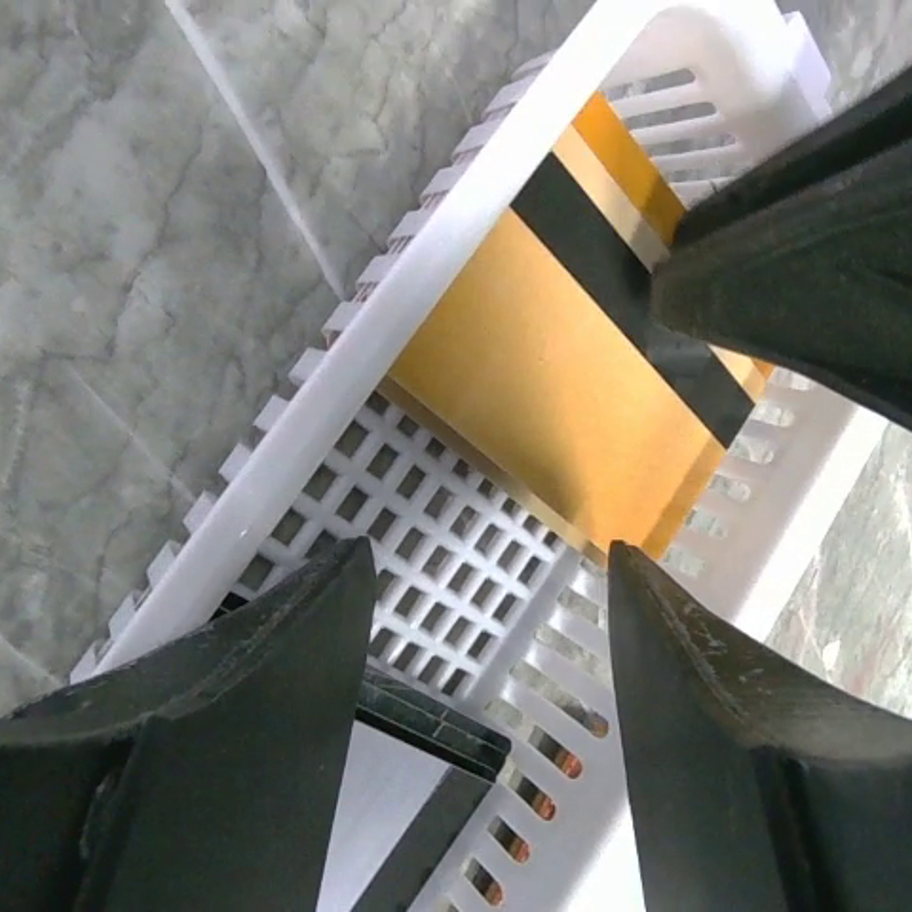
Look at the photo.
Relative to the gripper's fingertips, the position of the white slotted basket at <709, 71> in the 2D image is higher.
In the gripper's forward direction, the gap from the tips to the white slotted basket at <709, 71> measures 2.0 inches.
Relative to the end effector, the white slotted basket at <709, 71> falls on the right.
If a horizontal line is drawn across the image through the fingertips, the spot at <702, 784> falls below it.
